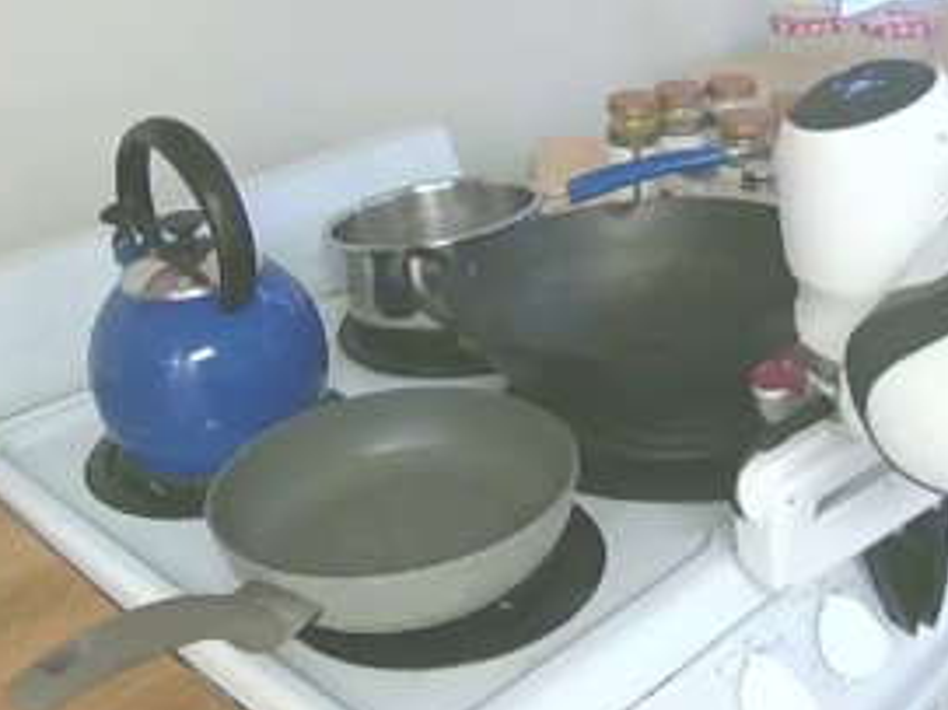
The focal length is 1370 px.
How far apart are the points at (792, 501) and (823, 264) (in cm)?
12.7
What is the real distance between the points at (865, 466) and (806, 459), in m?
0.041
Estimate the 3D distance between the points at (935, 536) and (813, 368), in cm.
15.0
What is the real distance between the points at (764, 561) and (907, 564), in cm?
10.9
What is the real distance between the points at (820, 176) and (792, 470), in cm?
15.6
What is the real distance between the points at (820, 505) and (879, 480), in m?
0.037
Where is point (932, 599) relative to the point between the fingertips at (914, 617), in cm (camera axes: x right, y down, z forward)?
0.4, -1.5, -1.9
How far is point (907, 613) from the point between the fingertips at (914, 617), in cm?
2.6
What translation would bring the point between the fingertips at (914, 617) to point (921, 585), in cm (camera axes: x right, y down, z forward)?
-0.5, -2.5, -2.8
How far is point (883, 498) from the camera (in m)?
0.715
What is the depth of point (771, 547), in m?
0.692
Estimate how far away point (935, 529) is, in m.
0.757
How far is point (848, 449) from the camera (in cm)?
68.9
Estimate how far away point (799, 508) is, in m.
0.688
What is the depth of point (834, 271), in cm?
63.6
